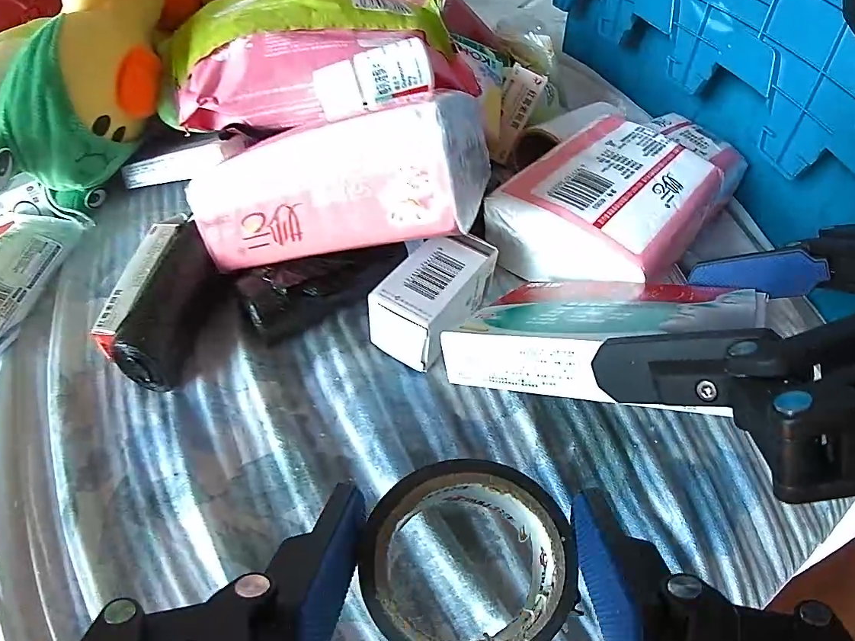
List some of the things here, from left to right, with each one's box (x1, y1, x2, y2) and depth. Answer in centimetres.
small white box: [120, 133, 255, 190], 20.2 cm
pink tissue pack: [176, 30, 482, 131], 17.7 cm
pink tissue pack: [187, 91, 490, 271], 14.9 cm
black plastic bag roll: [235, 244, 408, 347], 18.1 cm
small white box: [368, 234, 498, 372], 19.6 cm
pink tissue pack: [485, 115, 746, 283], 20.1 cm
clear plastic packet: [495, 13, 566, 124], 31.2 cm
cardboard tube: [511, 102, 623, 171], 28.5 cm

